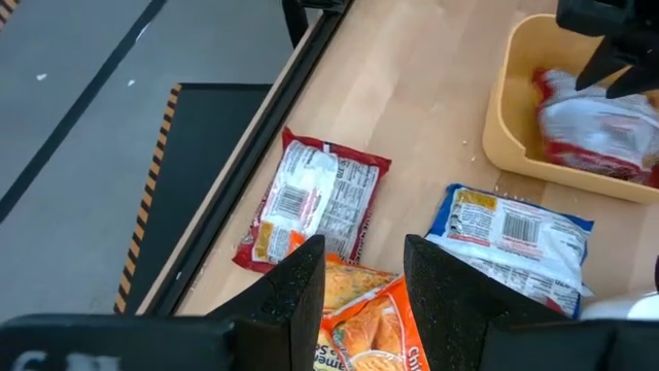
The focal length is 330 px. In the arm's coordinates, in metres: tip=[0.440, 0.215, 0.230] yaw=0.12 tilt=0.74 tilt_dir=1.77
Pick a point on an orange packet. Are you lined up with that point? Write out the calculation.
Orange packet: pixel (372, 326)
Spot straight below the gripper: (362, 293)
Offset right in the picture ≈ 0.006 m
Offset up in the picture ≈ -0.024 m
Picture right, in the arm's axes = (cos(yaw), sin(yaw)) = (cos(0.12), sin(0.12)) = (0.993, 0.120)
Picture up, in the arm's axes = (-sin(yaw), cos(yaw)) = (-0.120, 0.993)
Move = offset right × picture right + offset up × picture up = 0.006 × (0.993, 0.120) + (-0.024) × (-0.120, 0.993) = (0.009, -0.023) m
Goal = tip + move = (0.440, 0.215) + (0.009, -0.023) = (0.449, 0.192) m
Length of the move = √(0.009² + (-0.023)²) = 0.025 m
Lined up (within 0.02 m)? 0.025 ≥ 0.02, so no
